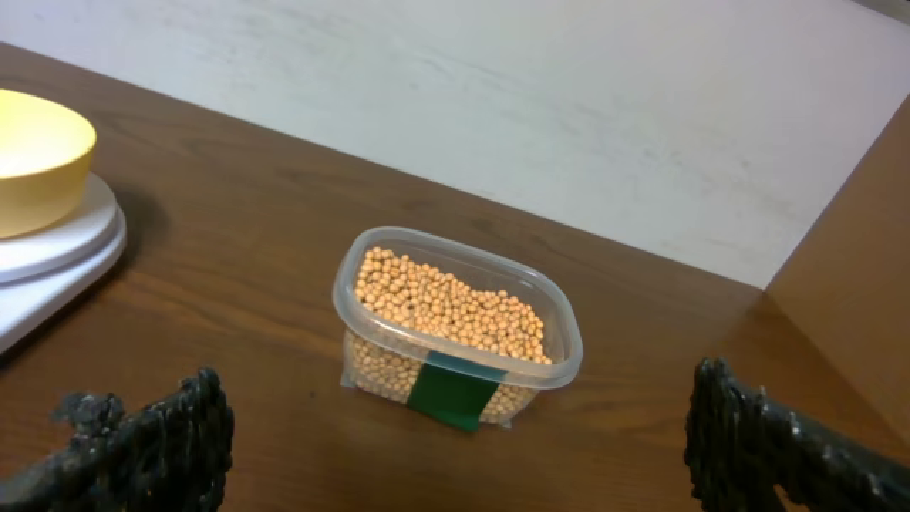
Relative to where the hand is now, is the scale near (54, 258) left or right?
left
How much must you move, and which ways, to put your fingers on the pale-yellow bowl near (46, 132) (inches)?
left by 10.4 inches, up by 0.8 inches, forward by 9.0 inches
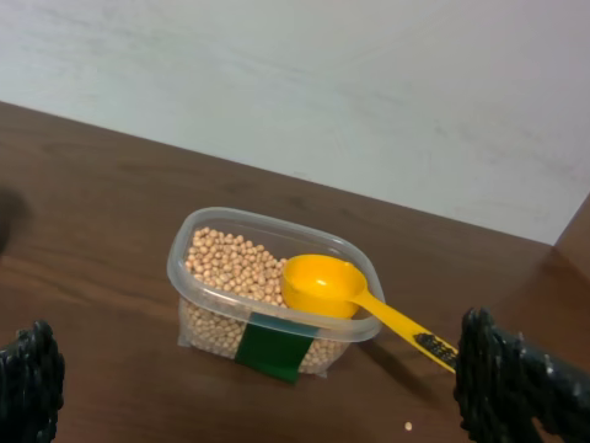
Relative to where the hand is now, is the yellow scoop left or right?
right
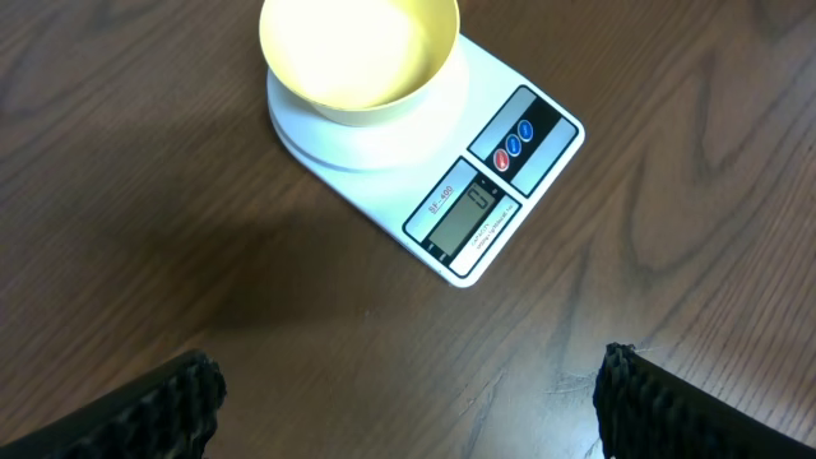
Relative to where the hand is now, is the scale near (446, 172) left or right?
right
